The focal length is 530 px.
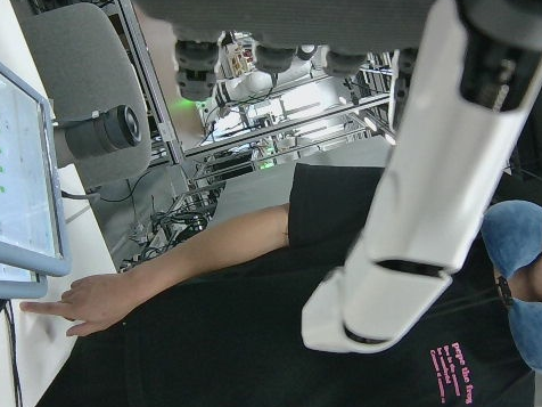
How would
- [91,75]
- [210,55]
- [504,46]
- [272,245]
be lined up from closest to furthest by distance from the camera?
[504,46] < [210,55] < [272,245] < [91,75]

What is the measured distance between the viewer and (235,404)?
833 mm

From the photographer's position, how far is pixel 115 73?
5.041 feet

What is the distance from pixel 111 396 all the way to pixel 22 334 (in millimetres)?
174

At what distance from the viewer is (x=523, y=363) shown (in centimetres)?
85.2

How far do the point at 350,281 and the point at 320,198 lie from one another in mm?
822

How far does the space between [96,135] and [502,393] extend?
803mm

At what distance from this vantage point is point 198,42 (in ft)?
0.513

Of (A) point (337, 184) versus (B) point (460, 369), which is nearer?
(B) point (460, 369)

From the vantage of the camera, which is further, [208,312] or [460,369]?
[208,312]

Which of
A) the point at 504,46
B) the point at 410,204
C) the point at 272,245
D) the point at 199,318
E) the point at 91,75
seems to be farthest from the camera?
the point at 91,75

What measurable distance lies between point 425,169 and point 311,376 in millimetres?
800

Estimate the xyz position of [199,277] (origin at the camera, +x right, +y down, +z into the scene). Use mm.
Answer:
(-129, 134, 974)

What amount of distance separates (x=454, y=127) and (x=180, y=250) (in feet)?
2.971

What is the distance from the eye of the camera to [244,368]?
85.0 cm

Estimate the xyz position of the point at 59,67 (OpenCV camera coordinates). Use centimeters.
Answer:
(-59.0, -38.0, 148.0)

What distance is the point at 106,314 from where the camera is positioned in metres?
0.897

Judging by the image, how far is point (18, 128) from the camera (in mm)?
776

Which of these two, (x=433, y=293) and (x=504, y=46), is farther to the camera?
(x=433, y=293)

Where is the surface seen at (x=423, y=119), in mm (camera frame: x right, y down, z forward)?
(27, -15, 90)

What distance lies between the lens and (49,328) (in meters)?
0.945

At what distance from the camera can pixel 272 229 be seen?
0.971 metres

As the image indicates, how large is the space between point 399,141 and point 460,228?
2.2 centimetres
